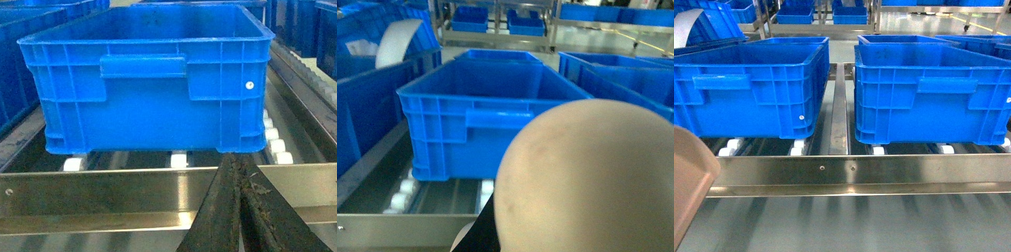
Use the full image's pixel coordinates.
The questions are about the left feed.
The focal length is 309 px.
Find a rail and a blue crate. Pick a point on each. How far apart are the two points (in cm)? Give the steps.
Rail: at (68, 201), depth ≈ 38.7 cm
Blue crate: at (148, 75), depth ≈ 36.9 cm
Gap in the image plane ≈ 19.0 cm
Depth gap = 38.7 - 36.9 = 1.8 cm
Straight-line distance = sqrt(gap in the image plane^2 + depth gap^2) = sqrt(19.0^2 + 1.8^2) = 19.1 cm
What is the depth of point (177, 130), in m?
0.420
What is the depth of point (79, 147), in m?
0.429
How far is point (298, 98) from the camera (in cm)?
58.5
